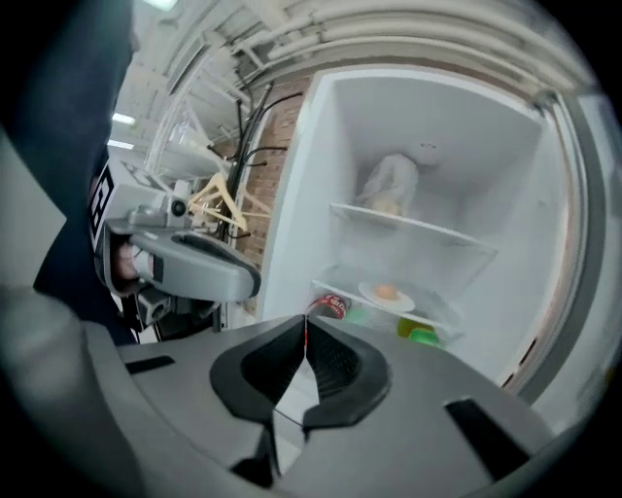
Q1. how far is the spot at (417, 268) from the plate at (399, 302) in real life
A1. Around 9.7 in

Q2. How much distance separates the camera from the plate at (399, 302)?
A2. Around 12.5 in

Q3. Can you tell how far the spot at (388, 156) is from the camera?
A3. Around 14.3 in

